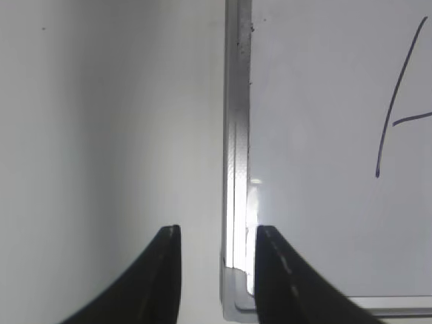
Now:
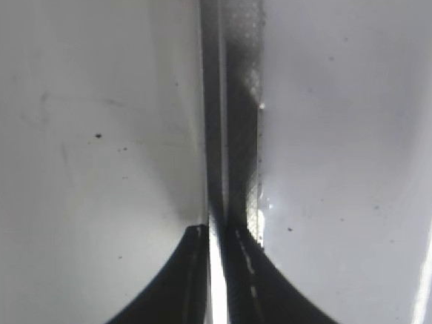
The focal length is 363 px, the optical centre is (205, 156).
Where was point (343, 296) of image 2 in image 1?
[288, 67]
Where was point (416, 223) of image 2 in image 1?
[316, 28]
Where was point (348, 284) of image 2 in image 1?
[290, 59]
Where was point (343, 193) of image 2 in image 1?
[284, 11]
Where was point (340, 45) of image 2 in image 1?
out of view
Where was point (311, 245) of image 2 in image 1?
[272, 36]
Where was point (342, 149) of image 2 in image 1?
out of view
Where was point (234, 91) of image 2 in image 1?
out of view
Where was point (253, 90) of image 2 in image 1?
out of view
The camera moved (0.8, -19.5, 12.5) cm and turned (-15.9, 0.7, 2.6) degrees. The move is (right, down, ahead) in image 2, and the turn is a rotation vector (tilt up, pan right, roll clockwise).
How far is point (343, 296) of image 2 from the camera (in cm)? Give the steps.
Same point in image 1: (288, 67)
Lens distortion: small
Without the rotation = (288, 67) rotated by (15.9, -0.7, -2.6) degrees = (286, -55)
Disparity in y = -55 - 296 = -351 px
Pixels from centre = -55 - 156 = -211 px
Depth = (focal length * move down - pixels from centre * move ahead) / disparity = (363 * (-19.5) - (-211) * 12.5) / (-351) = (-7078.5 - (-2637.5)) / (-351) = -4441 / (-351) = 12.7 cm
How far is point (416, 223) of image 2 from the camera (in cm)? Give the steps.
Same point in image 1: (316, 28)
Lens distortion: small
Without the rotation = (316, 28) rotated by (15.9, -0.7, -2.6) degrees = (319, -106)
Disparity in y = -106 - 223 = -329 px
Pixels from centre = -106 - 156 = -262 px
Depth = (focal length * move down - pixels from centre * move ahead) / disparity = (363 * (-19.5) - (-262) * 12.5) / (-329) = (-7078.5 - (-3275)) / (-329) = -3803.5 / (-329) = 11.6 cm
